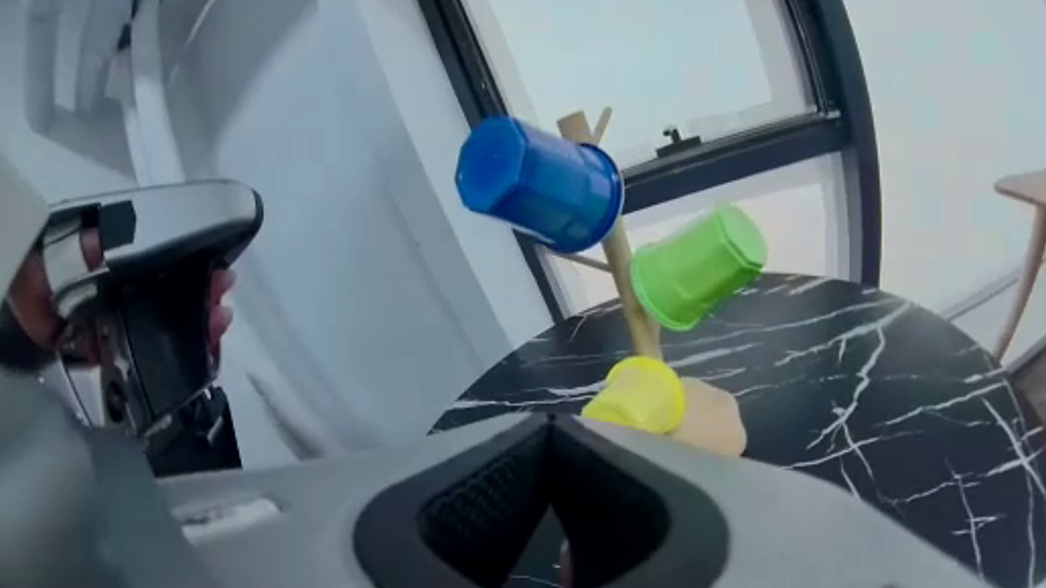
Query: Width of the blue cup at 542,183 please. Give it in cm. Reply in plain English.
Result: The blue cup at 542,183 has a width of 5.1 cm.
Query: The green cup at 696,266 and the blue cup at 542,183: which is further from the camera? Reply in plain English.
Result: Ranking the green cup at 696,266 and the blue cup at 542,183 by depth, the farther comes out as the green cup.
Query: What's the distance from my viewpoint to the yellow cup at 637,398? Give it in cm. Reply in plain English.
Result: From where the picture was taken, the yellow cup at 637,398 is about 19.8 cm away.
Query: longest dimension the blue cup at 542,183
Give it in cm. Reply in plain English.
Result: The actual length of the blue cup at 542,183 is close to 9.6 cm.
